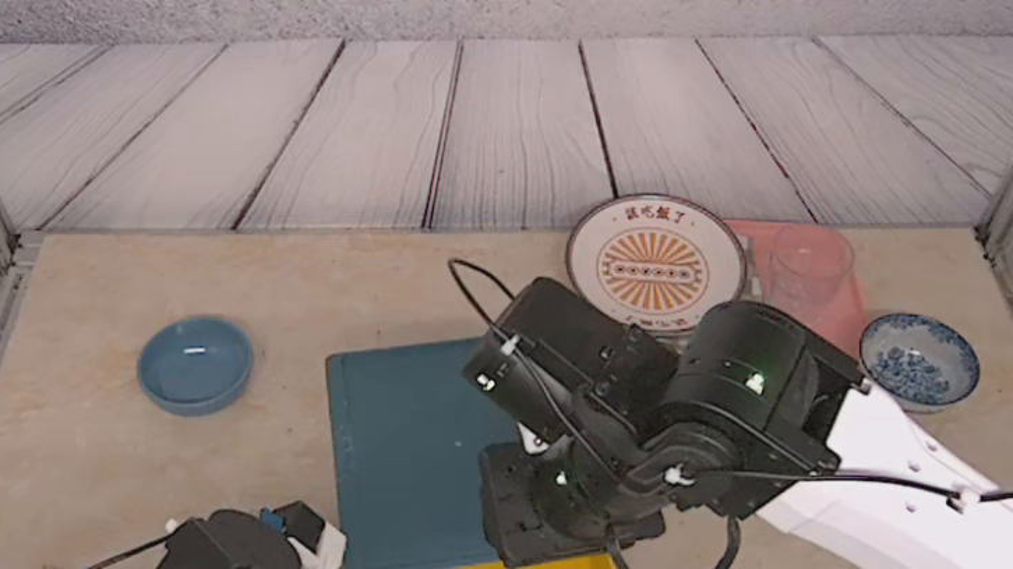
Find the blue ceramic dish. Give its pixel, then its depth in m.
(197, 364), 1.102 m
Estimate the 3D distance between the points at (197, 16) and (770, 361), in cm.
79.3
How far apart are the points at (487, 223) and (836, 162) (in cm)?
40.7
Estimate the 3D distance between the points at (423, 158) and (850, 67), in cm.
46.5
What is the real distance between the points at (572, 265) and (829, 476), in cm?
75.1
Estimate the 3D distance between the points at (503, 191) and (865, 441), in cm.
82.8
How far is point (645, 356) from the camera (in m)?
0.50
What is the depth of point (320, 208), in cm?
124.6
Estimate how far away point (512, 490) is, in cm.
58.6
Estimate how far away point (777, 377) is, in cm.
44.3
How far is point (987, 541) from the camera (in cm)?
42.7
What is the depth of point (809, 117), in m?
1.16
